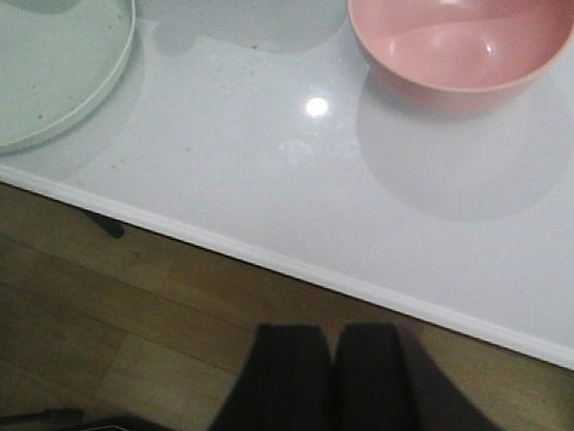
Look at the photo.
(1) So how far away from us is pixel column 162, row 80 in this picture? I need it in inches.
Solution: It's 16.3 in away.
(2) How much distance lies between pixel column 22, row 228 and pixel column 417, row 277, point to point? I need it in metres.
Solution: Close to 1.115 m.
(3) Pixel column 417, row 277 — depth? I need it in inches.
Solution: 13.4 in.
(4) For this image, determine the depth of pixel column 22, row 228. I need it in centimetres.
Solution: Pixel column 22, row 228 sits about 126.9 cm away.
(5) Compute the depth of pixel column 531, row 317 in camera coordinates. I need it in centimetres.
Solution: I'd say 32.1 cm.
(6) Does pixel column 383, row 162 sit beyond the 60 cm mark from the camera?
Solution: No.
